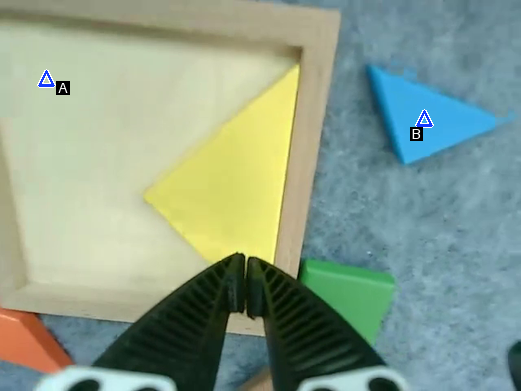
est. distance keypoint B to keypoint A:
0.128 m
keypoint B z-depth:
0.119 m
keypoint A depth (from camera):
0.126 m
